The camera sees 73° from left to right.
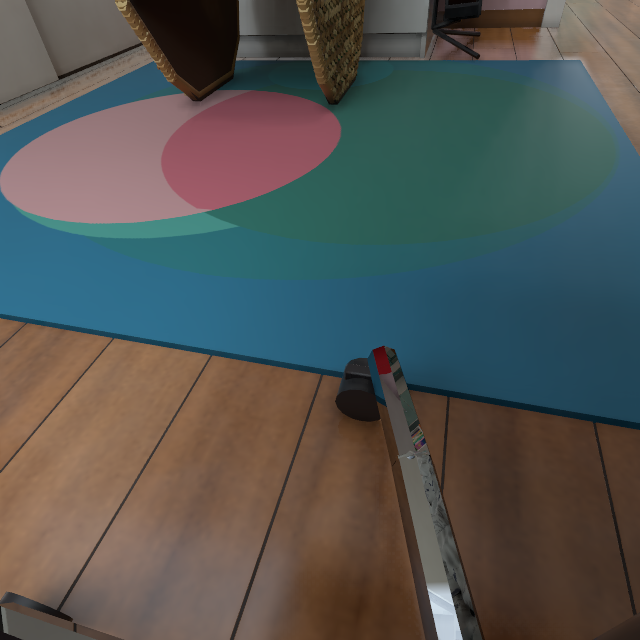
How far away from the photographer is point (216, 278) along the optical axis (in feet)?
1.987

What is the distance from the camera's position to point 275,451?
40.8cm

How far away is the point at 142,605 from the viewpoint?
0.322m

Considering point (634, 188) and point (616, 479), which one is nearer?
point (616, 479)

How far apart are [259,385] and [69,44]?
1668 millimetres

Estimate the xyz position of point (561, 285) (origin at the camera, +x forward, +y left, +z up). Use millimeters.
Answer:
(551, -310, 44)

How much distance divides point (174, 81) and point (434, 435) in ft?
3.638

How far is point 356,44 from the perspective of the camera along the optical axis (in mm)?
1231

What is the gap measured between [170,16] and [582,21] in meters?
1.623

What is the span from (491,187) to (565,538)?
587 millimetres

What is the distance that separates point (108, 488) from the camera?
0.391 m

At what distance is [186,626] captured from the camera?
31.0 cm

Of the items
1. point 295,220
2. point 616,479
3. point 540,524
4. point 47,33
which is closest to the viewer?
point 540,524

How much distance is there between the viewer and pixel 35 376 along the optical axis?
49.7 centimetres

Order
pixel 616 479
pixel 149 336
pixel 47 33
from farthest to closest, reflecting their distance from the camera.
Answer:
pixel 47 33 > pixel 149 336 > pixel 616 479

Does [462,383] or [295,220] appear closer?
[462,383]

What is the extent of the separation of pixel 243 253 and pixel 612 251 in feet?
1.720

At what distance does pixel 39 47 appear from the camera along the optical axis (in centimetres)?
135.7

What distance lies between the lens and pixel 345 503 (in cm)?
36.8

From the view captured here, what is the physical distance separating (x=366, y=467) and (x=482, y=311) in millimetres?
251

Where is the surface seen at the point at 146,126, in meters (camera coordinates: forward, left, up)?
(1.092, 0.441, 0.492)

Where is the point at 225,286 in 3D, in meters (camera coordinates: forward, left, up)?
(0.591, 0.130, 0.046)

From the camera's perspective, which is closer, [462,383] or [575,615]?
[575,615]
